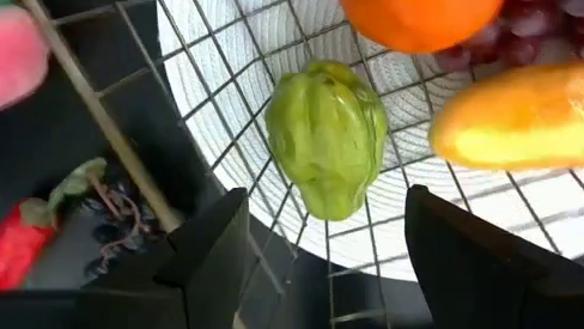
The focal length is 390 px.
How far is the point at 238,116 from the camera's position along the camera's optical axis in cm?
26.3

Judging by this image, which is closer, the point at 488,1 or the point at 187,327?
the point at 187,327

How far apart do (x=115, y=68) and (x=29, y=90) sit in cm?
5.2

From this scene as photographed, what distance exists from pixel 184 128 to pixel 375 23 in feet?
0.497

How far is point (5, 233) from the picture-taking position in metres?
0.302

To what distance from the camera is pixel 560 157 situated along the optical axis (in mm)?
189

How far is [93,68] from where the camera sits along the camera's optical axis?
0.262 metres

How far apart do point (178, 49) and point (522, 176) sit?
23.8cm

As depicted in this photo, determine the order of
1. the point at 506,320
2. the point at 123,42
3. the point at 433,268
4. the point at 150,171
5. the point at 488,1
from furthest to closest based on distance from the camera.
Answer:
the point at 150,171 → the point at 123,42 → the point at 488,1 → the point at 433,268 → the point at 506,320

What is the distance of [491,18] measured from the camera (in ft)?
0.527

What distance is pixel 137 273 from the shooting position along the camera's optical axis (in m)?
0.064

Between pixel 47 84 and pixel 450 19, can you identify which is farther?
pixel 47 84

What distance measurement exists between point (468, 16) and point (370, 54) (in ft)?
0.274

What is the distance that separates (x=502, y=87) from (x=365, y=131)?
7.1cm

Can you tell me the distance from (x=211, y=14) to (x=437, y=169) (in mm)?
178

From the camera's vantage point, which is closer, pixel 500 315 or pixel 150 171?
pixel 500 315

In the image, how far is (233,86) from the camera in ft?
0.834

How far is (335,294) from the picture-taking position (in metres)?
0.327

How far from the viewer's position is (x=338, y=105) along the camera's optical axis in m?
0.197

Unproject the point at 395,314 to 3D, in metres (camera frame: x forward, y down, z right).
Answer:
(0.328, 0.123, 0.086)

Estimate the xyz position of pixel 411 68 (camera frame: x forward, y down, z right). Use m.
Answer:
(0.235, -0.059, 0.073)

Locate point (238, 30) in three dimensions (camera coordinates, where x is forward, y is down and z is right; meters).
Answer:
(0.237, -0.083, -0.033)

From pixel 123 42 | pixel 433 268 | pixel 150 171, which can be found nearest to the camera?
pixel 433 268
